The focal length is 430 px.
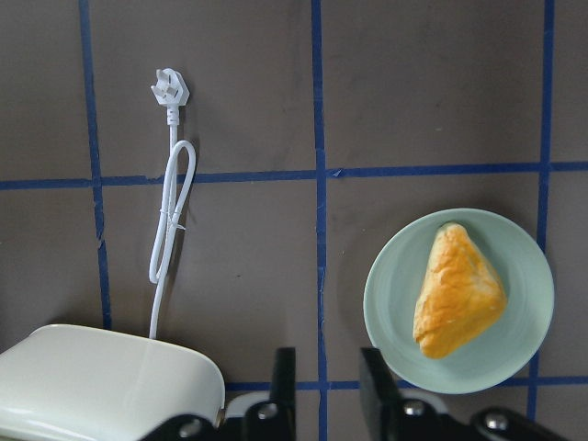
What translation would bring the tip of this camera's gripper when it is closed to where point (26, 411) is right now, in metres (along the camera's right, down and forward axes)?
(-0.227, 0.094, 0.178)

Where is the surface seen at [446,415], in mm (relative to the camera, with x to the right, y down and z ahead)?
(41, 53, 115)

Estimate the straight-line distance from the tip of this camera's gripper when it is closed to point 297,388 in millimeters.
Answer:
354

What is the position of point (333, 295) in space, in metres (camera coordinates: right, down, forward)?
(0.042, 0.083, 0.473)

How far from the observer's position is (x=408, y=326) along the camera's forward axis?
470 millimetres

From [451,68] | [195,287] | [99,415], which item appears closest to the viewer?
[99,415]

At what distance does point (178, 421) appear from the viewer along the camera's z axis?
0.345 ft

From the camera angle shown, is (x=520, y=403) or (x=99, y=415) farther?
(x=520, y=403)

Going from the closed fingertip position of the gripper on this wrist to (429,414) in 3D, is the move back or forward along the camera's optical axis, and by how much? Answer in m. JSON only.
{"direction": "back", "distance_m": 0.050}

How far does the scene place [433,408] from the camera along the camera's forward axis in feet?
0.373

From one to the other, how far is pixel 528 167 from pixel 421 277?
161 millimetres

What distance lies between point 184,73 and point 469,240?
0.341 meters

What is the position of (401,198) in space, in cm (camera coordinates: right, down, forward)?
(11.3, -2.3, 45.8)

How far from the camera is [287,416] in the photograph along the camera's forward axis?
11.2 centimetres

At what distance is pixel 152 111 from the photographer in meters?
0.455

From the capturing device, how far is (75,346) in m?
0.433

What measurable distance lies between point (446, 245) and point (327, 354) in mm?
178

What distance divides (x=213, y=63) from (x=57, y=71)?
0.551ft

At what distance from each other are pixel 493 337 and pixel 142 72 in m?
0.472

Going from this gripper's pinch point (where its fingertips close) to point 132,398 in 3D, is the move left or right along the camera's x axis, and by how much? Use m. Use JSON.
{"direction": "left", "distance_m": 0.154}

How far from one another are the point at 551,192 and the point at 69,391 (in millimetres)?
505

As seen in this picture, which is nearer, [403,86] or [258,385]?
[403,86]

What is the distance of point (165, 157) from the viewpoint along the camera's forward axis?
0.461m

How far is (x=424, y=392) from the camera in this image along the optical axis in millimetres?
480

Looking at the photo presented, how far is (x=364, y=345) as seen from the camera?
1.574 feet

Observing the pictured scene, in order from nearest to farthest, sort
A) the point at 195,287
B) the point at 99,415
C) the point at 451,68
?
the point at 99,415 < the point at 451,68 < the point at 195,287

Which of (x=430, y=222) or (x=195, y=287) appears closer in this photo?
(x=430, y=222)
